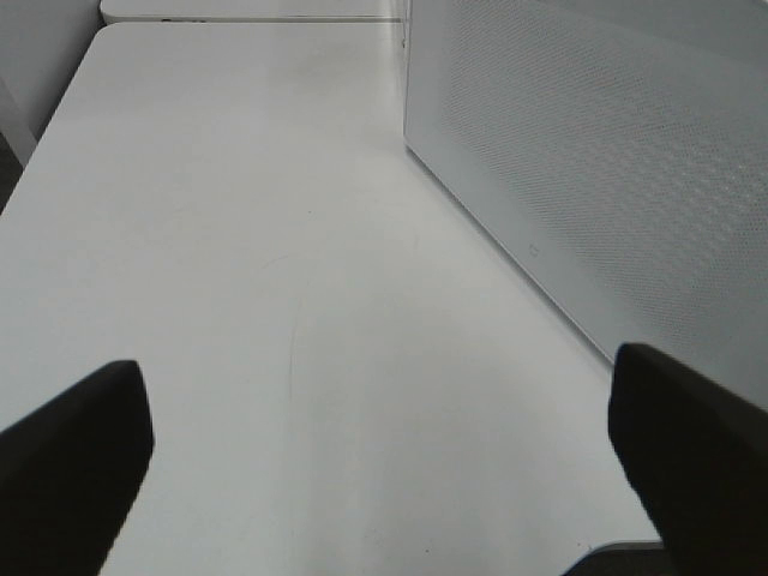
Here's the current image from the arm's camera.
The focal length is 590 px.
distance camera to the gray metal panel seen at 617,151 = 32 centimeters
